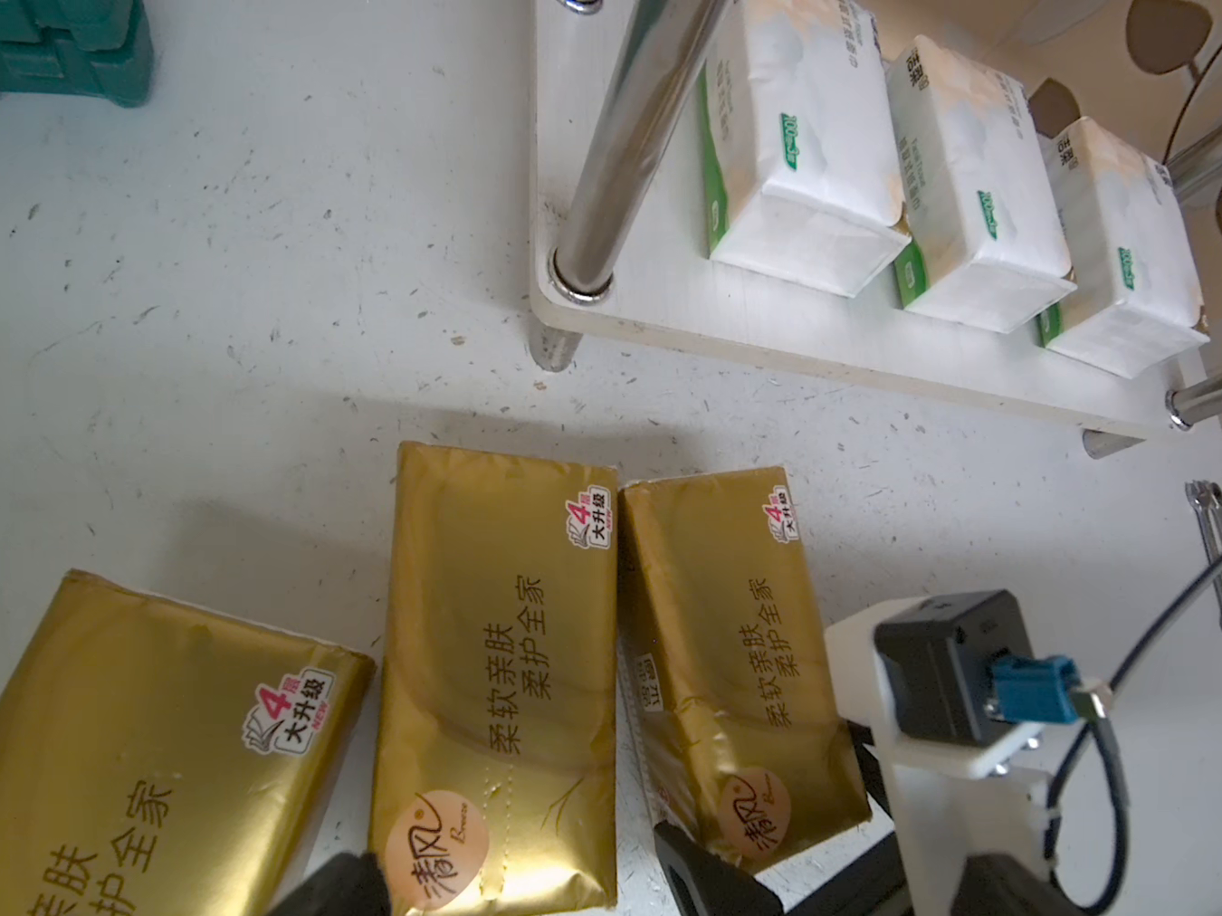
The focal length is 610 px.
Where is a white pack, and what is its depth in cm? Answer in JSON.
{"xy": [799, 167], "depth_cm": 26.1}
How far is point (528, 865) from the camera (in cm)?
19.8
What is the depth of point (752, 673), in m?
0.242
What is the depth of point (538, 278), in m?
0.264
